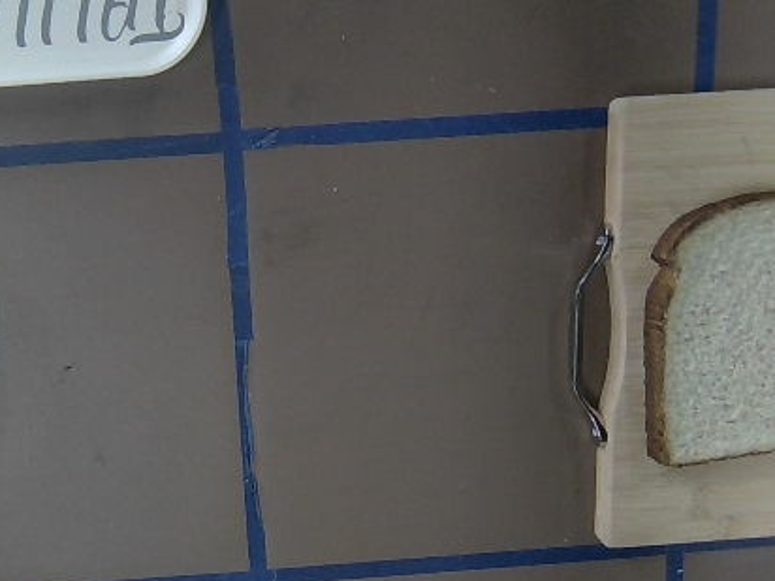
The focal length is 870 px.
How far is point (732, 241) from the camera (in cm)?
42.7
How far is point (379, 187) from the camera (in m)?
0.439
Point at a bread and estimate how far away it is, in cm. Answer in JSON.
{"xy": [753, 296], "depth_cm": 43.4}
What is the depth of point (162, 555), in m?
0.483
